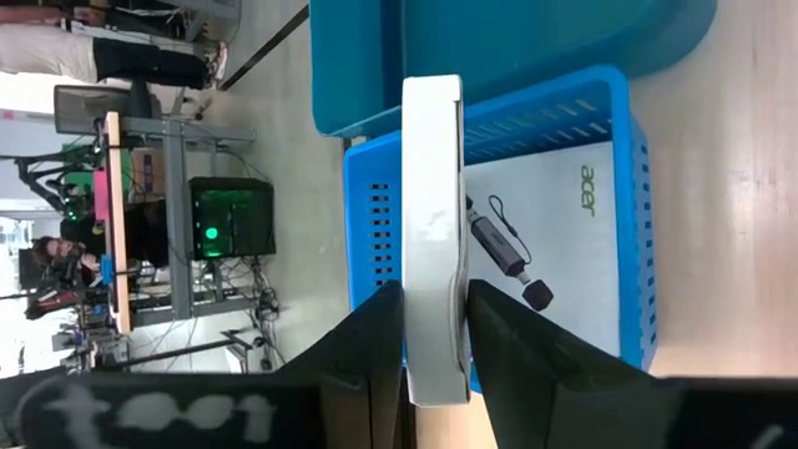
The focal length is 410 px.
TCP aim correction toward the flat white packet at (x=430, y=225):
0.3 centimetres left; 2.3 centimetres up.
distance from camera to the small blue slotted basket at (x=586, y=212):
15.5 centimetres.
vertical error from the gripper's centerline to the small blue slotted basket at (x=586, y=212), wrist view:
0.8 centimetres up.
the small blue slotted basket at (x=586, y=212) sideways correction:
6.1 centimetres right.
